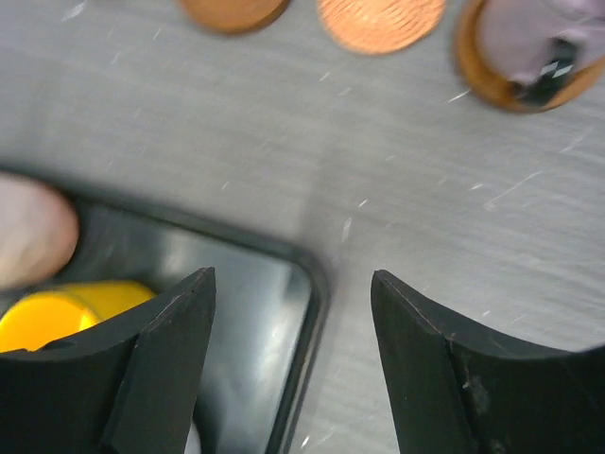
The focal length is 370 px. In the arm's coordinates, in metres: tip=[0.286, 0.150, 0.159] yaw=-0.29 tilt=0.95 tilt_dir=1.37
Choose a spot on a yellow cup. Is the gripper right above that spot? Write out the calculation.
Yellow cup: pixel (47, 316)
Where the gripper would land: (315, 267)
Error right in the picture ≈ -0.161 m
Error up in the picture ≈ -0.029 m
Picture right, in the arm's axes = (cos(yaw), sin(yaw)) = (cos(-0.29), sin(-0.29)) = (0.958, -0.286)
Picture up, in the arm's axes = (-sin(yaw), cos(yaw)) = (0.286, 0.958)
Move = error right * picture right + error up * picture up = -0.161 * (0.958, -0.286) + (-0.029) * (0.286, 0.958) = (-0.163, 0.018) m
New position = tip + move = (0.286, 0.150) + (-0.163, 0.018) = (0.123, 0.168) m
Distance to move = sqrt((-0.163)^2 + 0.018^2) = 0.164 m
Lined up (within 0.02 m)? 0.164 >= 0.02, so no
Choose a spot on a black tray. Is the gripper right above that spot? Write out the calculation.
Black tray: pixel (271, 284)
Where the gripper would land: (315, 267)
Error right in the picture ≈ -0.037 m
Error up in the picture ≈ -0.013 m
Picture right, in the arm's axes = (cos(yaw), sin(yaw)) = (cos(-0.29), sin(-0.29)) = (0.958, -0.286)
Picture up, in the arm's axes = (-sin(yaw), cos(yaw)) = (0.286, 0.958)
Move = error right * picture right + error up * picture up = -0.037 * (0.958, -0.286) + (-0.013) * (0.286, 0.958) = (-0.039, -0.002) m
New position = tip + move = (0.286, 0.150) + (-0.039, -0.002) = (0.247, 0.148) m
Distance to move = sqrt((-0.039)^2 + (-0.002)^2) = 0.039 m
Lined up (within 0.02 m)? 0.039 >= 0.02, so no
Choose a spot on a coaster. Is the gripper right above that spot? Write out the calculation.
Coaster: pixel (223, 16)
Where the gripper would land: (315, 267)
Error right in the picture ≈ -0.075 m
Error up in the picture ≈ 0.203 m
Picture right, in the arm's axes = (cos(yaw), sin(yaw)) = (cos(-0.29), sin(-0.29)) = (0.958, -0.286)
Picture up, in the arm's axes = (-sin(yaw), cos(yaw)) = (0.286, 0.958)
Move = error right * picture right + error up * picture up = -0.075 * (0.958, -0.286) + 0.203 * (0.286, 0.958) = (-0.014, 0.216) m
New position = tip + move = (0.286, 0.150) + (-0.014, 0.216) = (0.272, 0.366) m
Distance to move = sqrt((-0.014)^2 + 0.216^2) = 0.216 m
Lined up (within 0.02 m)? 0.216 >= 0.02, so no
